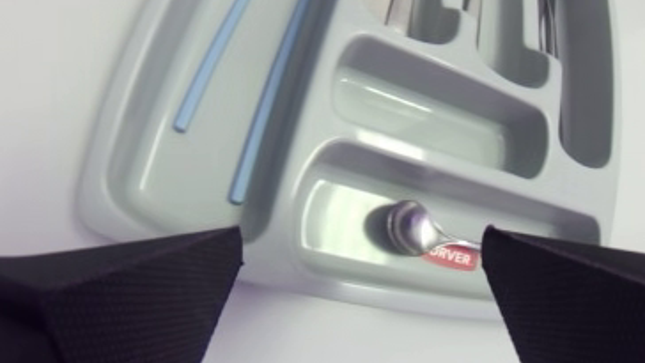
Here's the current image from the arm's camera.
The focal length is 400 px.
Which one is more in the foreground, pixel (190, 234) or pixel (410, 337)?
pixel (190, 234)
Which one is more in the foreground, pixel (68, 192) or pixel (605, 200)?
pixel (68, 192)
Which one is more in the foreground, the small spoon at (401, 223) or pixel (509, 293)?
pixel (509, 293)
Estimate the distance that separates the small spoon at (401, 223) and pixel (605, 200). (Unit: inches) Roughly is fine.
5
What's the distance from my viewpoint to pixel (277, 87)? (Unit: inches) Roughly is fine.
8
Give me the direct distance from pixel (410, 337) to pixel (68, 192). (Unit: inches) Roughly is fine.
8
